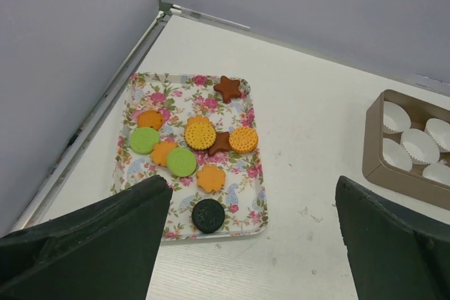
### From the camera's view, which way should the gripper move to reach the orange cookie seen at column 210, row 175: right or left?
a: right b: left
b

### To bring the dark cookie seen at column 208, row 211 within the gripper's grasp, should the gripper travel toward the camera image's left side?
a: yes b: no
a

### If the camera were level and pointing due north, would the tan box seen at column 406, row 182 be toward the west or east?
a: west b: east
b

